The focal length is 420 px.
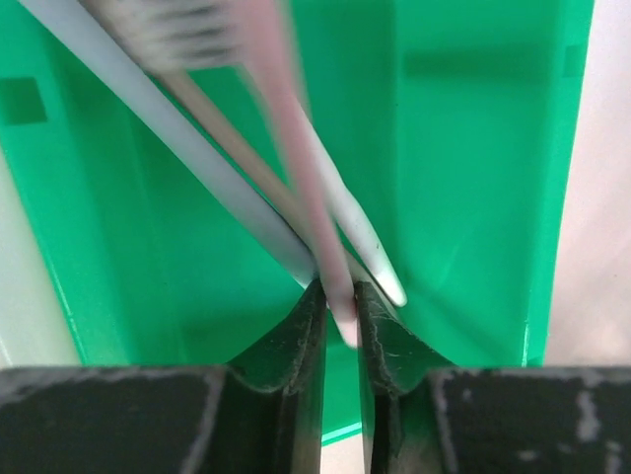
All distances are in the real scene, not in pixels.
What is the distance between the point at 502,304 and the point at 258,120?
0.103 metres

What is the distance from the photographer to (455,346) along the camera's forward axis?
6.33 inches

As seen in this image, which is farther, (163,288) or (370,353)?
(163,288)

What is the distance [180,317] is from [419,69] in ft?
0.420

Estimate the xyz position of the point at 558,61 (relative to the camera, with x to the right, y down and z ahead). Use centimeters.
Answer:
(5.7, -4.1, 9.5)

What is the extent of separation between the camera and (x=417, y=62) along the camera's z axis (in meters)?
0.148

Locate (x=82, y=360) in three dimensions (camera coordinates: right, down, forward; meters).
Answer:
(-0.044, 0.023, 0.083)

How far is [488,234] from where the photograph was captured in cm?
13.0

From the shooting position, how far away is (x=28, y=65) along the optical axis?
2.58 inches

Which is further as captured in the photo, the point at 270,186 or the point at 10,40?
the point at 270,186

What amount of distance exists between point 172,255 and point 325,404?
81 mm

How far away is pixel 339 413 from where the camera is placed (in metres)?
0.162

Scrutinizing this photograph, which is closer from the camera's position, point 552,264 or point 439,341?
point 552,264

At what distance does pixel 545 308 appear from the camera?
0.396 ft

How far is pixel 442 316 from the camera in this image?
16.6cm

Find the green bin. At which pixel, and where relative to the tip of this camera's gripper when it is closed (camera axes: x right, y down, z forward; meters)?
(478,148), offset (0.041, -0.045, -0.023)

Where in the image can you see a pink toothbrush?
[296,148]

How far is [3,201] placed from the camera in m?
0.072
